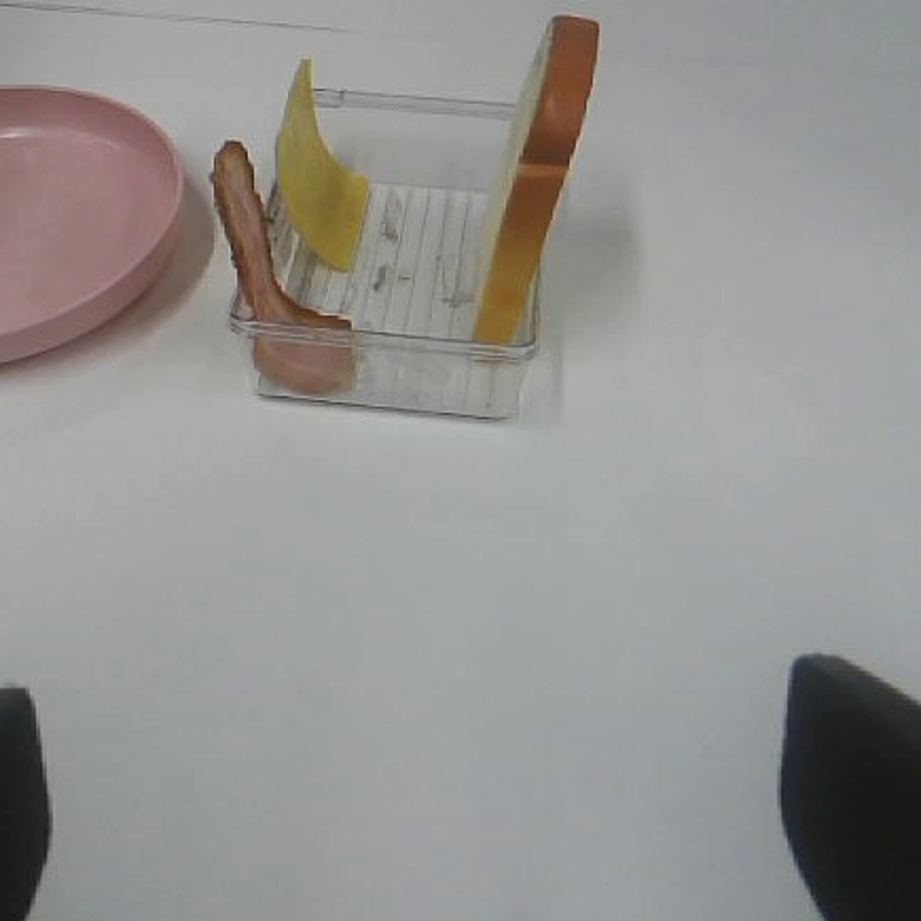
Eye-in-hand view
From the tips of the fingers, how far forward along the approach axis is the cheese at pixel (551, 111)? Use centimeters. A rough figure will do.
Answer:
About 33 centimetres
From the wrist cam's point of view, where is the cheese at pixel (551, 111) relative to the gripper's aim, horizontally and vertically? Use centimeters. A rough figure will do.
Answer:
7 centimetres right / 6 centimetres up
